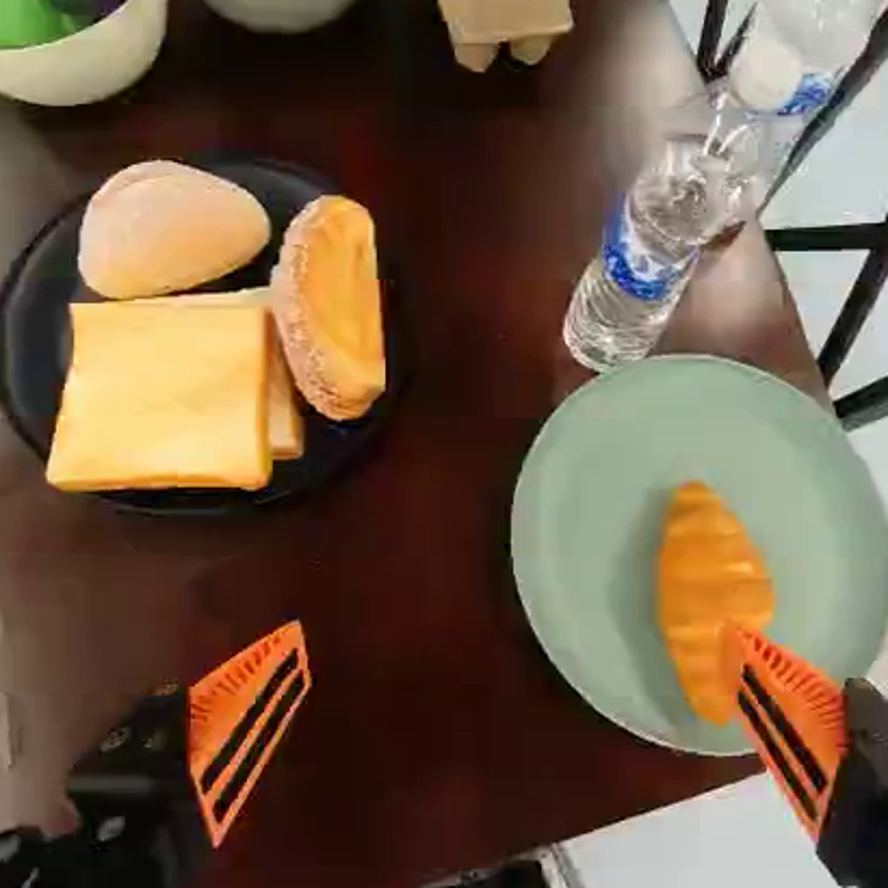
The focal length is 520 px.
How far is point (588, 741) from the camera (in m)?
0.311
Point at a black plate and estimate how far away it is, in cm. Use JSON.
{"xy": [24, 312], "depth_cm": 32.0}
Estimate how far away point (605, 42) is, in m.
0.435
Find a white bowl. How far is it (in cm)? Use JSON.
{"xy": [70, 68], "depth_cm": 32.4}
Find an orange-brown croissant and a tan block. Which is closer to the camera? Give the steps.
Orange-brown croissant: pixel (709, 598), depth ≈ 29.9 cm
Tan block: pixel (507, 5), depth ≈ 36.9 cm
Depths: 29.9 < 36.9
Answer: orange-brown croissant
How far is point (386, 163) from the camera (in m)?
0.386
